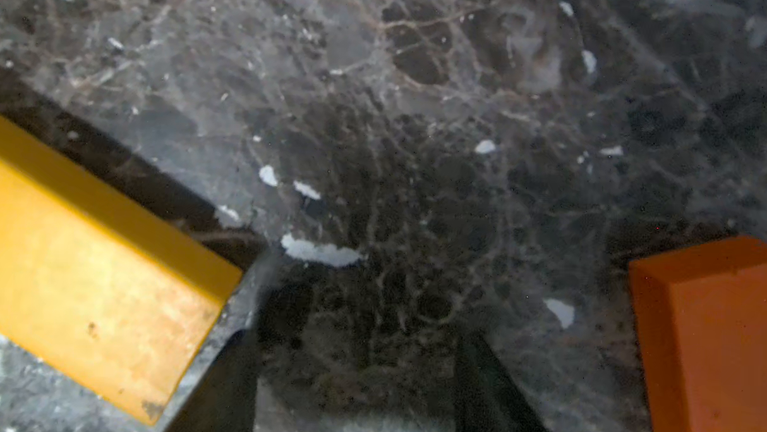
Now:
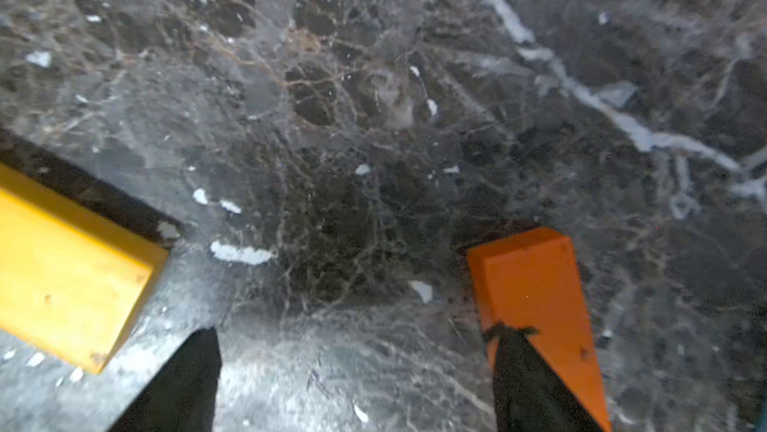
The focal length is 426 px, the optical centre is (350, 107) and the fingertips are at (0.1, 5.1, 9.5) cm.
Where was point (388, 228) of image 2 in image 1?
[518, 227]
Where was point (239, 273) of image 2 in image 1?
[318, 276]
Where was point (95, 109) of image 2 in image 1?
[133, 58]
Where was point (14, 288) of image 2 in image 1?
[51, 309]
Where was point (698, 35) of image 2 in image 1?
out of view
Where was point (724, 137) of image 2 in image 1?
out of view
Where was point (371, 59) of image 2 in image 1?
out of view
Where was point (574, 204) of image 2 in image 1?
out of view
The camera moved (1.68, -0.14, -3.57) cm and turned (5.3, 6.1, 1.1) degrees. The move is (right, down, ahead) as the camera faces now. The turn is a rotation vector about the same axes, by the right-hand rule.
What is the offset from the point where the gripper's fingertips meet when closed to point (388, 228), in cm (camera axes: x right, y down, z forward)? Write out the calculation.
Same point in image 1: (518, 227)
Lens distortion: small
With the camera's turn undone = (518, 227) rotated by (-5.3, -6.1, -1.1) degrees = (474, 263)
Parallax in x = 474 - 388 = 86 px
Pixels from centre = 474 - 350 = 124 px
Depth = (focal length * move right - pixels from centre * move ahead) / parallax = (426 * 1.68 - 124 * (-3.57)) / 86 = (715.68 - (-442.68)) / 86 = 1158.36 / 86 = 13.5 cm
Right of the camera ≈ 1.2 cm
Down from the camera ≈ 3.6 cm
Offset = (right, down, depth) - fingertips = (1.2, 3.6, 13.5) - (0.1, 5.1, 9.5) = (1.1, -1.5, 4.0) cm
Would closing now pinch that exact spot? no
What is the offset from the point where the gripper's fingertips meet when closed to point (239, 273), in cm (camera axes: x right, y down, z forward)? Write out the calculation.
Same point in image 1: (318, 276)
Lens distortion: small
With the camera's turn undone = (318, 276) rotated by (-5.3, -6.1, -1.1) degrees = (273, 327)
Parallax in y = 327 - 273 = 54 px
Pixels from centre = 327 - 107 = 220 px
Depth = (focal length * move down - pixels from centre * move ahead) / parallax = (426 * (-0.14) - 220 * (-3.57)) / 54 = (-59.64 - (-785.4)) / 54 = 725.76 / 54 = 13.4 cm
Right of the camera ≈ -3.5 cm
Down from the camera ≈ 4.9 cm
Offset = (right, down, depth) - fingertips = (-3.5, 4.9, 13.4) - (0.1, 5.1, 9.5) = (-3.6, -0.2, 3.9) cm
Would closing now pinch that exact spot? no
